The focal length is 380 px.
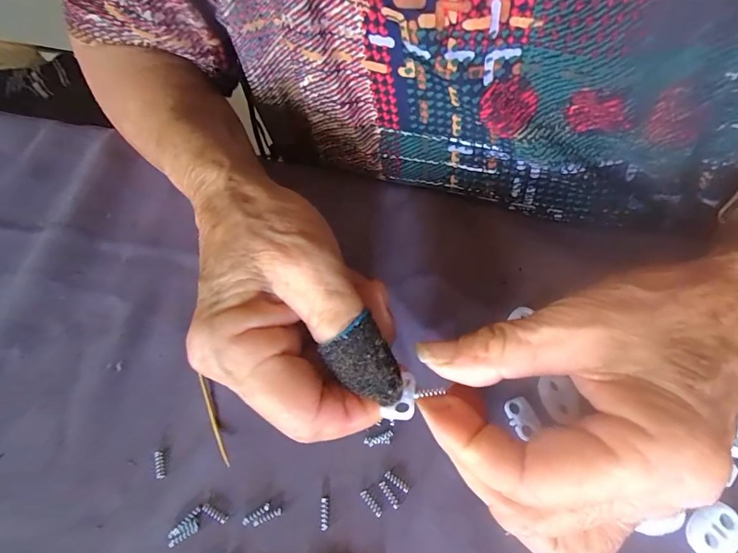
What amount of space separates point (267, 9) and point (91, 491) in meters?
0.242

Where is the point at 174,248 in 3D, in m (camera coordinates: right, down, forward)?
(-0.116, -0.017, 0.229)

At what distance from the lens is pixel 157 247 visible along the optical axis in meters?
0.229

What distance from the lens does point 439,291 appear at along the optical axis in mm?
203

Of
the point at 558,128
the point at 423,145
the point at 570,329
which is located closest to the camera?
the point at 570,329

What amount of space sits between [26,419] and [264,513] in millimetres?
124

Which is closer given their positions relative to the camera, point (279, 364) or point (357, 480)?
point (279, 364)

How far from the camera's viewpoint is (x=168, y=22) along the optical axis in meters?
0.206

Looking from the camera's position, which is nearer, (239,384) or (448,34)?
(239,384)

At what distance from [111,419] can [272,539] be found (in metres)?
0.096

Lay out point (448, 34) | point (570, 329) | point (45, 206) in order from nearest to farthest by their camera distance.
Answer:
point (570, 329), point (448, 34), point (45, 206)

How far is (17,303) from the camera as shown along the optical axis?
0.209m

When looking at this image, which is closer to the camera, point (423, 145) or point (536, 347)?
point (536, 347)

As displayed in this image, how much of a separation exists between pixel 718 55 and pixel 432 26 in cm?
10.4

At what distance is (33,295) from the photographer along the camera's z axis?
211 millimetres

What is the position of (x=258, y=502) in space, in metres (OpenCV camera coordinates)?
(-0.047, 0.097, 0.163)

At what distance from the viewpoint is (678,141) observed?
0.525 ft

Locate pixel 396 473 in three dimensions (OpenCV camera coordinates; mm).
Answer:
(12, 86, 165)

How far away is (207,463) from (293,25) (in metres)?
0.200

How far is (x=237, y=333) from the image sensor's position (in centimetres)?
12.6

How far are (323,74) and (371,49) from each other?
0.028 meters

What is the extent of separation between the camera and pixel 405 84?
17.9cm

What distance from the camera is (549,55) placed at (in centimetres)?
14.8
